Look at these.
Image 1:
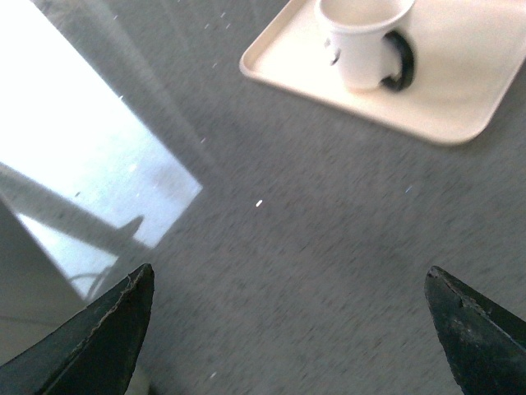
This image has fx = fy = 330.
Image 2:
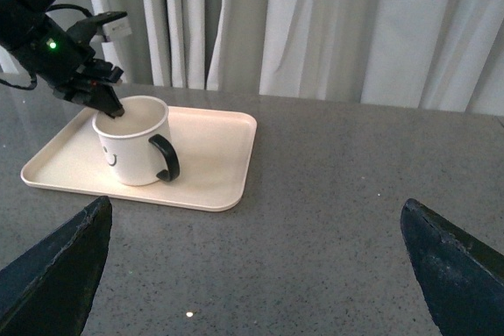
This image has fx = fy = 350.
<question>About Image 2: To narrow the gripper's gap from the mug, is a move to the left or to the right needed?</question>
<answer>left</answer>
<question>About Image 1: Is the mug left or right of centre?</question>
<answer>right</answer>
